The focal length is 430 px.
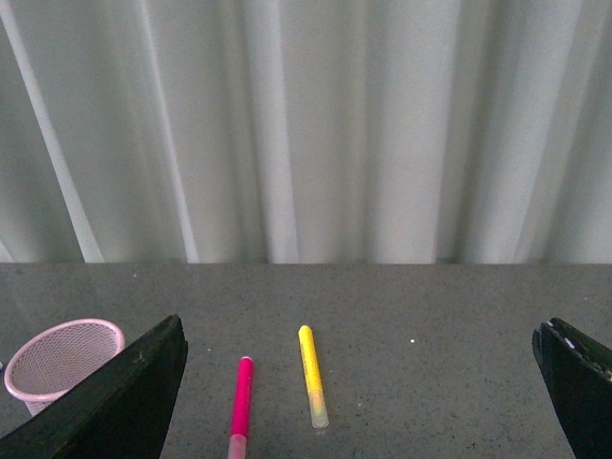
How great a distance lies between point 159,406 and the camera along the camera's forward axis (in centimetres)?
8.7

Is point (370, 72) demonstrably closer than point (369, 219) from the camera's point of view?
Yes

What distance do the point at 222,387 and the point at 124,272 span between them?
0.285 m

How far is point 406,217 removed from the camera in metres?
0.609

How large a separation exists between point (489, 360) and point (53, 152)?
600 millimetres

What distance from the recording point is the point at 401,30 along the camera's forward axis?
1.612 ft

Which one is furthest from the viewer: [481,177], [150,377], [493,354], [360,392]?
[481,177]

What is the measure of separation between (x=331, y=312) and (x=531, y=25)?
0.414 m

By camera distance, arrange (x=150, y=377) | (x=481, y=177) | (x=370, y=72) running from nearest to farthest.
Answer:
(x=150, y=377)
(x=370, y=72)
(x=481, y=177)

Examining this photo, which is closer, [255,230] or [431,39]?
[431,39]

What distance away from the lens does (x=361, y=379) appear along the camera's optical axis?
1.482 ft

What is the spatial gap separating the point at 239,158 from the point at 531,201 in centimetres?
41.2

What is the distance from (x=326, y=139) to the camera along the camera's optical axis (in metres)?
0.568

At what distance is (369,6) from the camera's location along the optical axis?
0.503 m

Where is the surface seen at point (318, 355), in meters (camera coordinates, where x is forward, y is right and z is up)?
(0.485, 0.015, -0.143)

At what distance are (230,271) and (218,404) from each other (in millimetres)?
239

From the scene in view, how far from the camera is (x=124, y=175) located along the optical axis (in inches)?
25.18

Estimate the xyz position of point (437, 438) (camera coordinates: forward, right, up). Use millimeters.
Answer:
(388, 121, -193)

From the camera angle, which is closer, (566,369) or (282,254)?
(566,369)

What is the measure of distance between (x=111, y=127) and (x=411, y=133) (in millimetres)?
408

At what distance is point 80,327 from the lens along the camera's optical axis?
0.394 meters

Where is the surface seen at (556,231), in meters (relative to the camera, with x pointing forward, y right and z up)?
(0.653, 0.391, -0.003)

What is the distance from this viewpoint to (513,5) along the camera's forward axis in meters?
0.489
